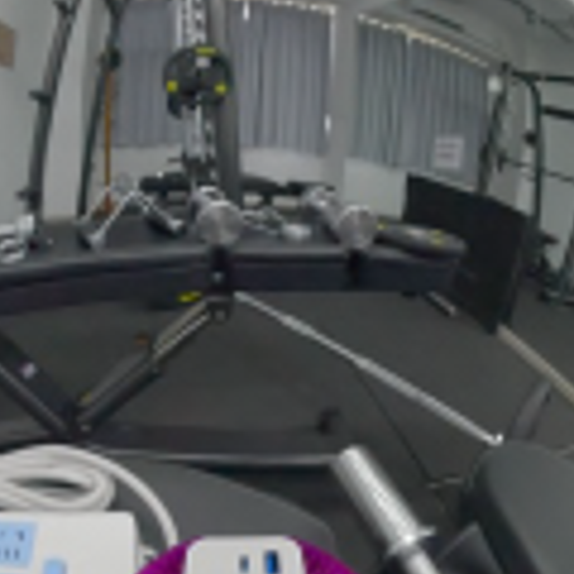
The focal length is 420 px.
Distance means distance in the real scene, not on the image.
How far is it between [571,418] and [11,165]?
3718mm

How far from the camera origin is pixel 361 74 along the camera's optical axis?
4.308 meters

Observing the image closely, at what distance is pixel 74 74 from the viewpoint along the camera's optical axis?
10.184 feet

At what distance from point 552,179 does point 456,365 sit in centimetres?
380.9

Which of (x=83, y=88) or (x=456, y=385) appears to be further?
(x=83, y=88)

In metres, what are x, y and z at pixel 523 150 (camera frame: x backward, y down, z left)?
(-4.349, -1.850, -2.915)

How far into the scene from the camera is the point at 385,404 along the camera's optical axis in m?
1.388

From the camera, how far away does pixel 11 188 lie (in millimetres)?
2556

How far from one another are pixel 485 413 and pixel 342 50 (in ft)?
13.193

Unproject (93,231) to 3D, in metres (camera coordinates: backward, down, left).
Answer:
(-0.654, -0.106, 0.320)

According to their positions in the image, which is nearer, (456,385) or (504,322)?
(456,385)

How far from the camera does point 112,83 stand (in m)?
3.620

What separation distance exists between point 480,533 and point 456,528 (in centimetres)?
3.5

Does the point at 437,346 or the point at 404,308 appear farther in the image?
the point at 404,308

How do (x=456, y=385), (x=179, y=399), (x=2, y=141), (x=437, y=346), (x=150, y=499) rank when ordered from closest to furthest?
(x=150, y=499)
(x=179, y=399)
(x=456, y=385)
(x=437, y=346)
(x=2, y=141)

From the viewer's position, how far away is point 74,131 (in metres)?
3.309

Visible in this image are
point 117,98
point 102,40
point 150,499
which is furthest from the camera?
point 117,98

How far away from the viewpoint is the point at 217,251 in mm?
689

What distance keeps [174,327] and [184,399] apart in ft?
1.819

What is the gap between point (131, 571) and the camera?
18.2cm

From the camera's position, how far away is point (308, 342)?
1.747m

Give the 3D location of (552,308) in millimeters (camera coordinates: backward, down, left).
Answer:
(-2893, 43, -2155)

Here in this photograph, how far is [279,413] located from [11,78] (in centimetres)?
286.9
